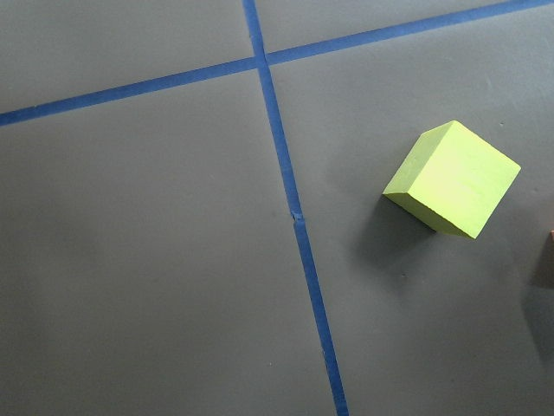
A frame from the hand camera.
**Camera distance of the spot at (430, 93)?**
34.1 cm.

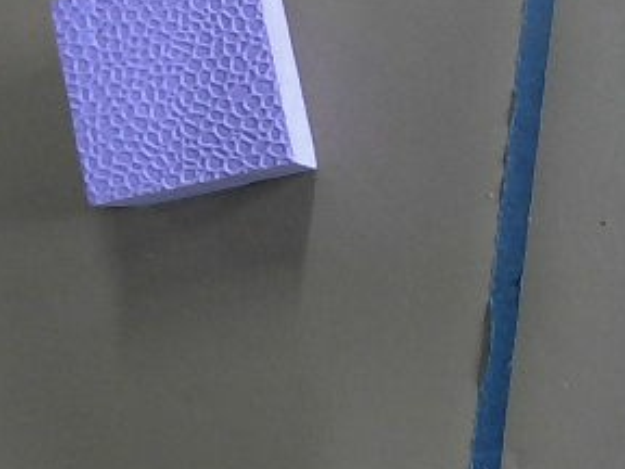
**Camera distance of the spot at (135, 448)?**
35.1 cm.

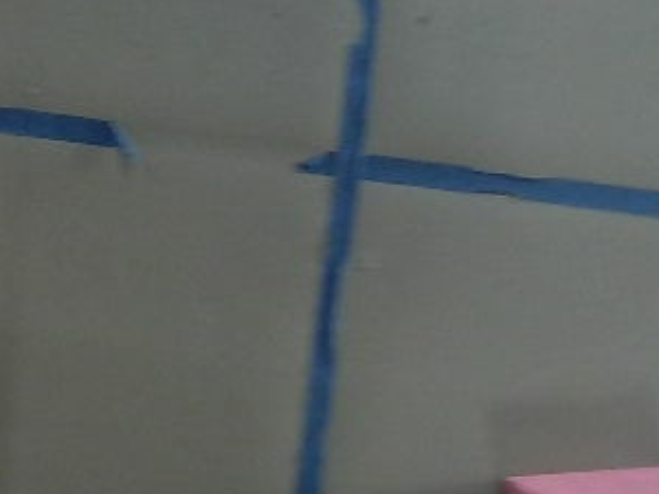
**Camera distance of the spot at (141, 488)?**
37.5 cm.

